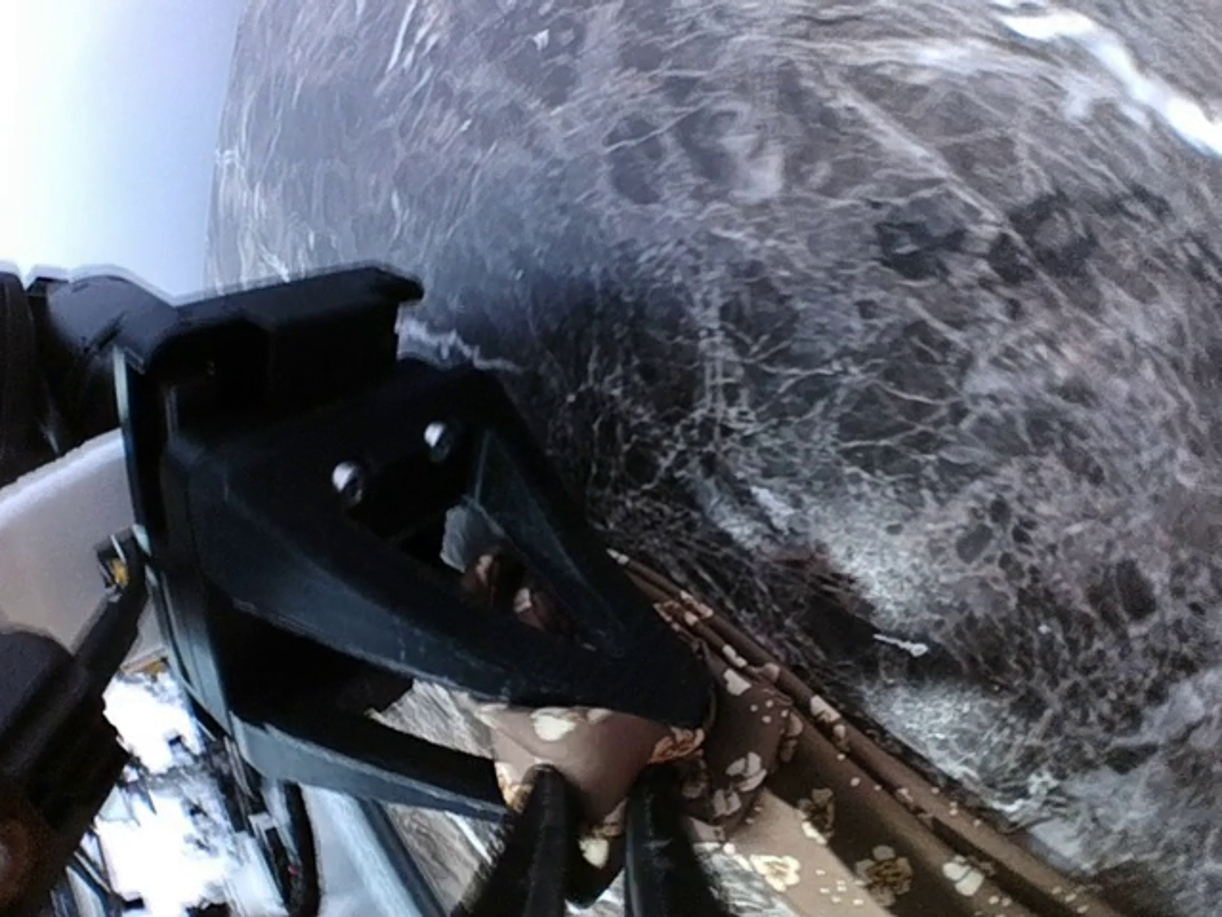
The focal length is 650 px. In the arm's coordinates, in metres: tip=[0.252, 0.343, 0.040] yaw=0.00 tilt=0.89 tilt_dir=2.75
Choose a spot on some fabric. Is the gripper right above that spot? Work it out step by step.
Fabric: at (791, 788)
Going straight down, the gripper lands at: (714, 725)
Gap right in the image ≈ 0.022 m
Gap up in the image ≈ 0.000 m
Image right, in the arm's axes = (cos(yaw), sin(yaw)) = (cos(0.00), sin(0.00)) = (1.000, 0.000)
Image up, in the arm's axes = (-sin(yaw), cos(yaw)) = (0.000, 1.000)
Move = gap right × image right + gap up × image up = 0.022 × (1.000, 0.000) + 0.000 × (0.000, 1.000) = (0.022, 0.000) m
Target = tip + move = (0.252, 0.343) + (0.022, 0.000) = (0.274, 0.343) m
Distance to move = √(0.022² + 0.000²) = 0.022 m
Lined up (within 0.02 m)? 0.022 ≥ 0.02, so no
